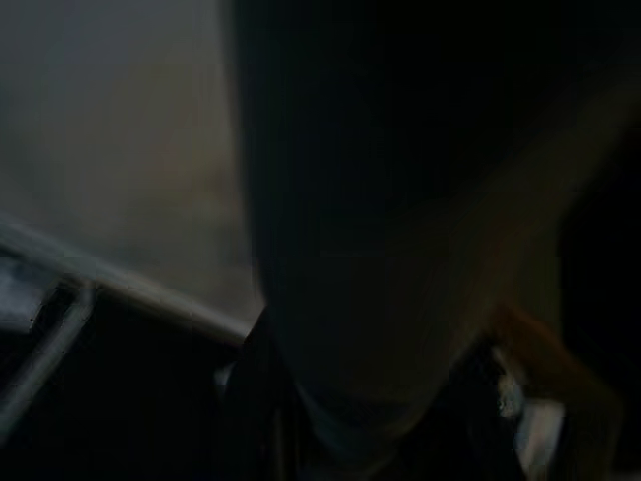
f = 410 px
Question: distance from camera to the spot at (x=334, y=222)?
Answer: 0.068 m

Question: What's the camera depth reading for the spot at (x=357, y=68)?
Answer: 0.045 m

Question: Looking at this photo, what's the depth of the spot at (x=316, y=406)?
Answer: 0.065 m

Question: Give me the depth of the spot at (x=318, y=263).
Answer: 0.072 m

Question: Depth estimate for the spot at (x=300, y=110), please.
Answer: 0.051 m

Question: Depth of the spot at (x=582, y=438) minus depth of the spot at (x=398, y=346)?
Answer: 0.757 m

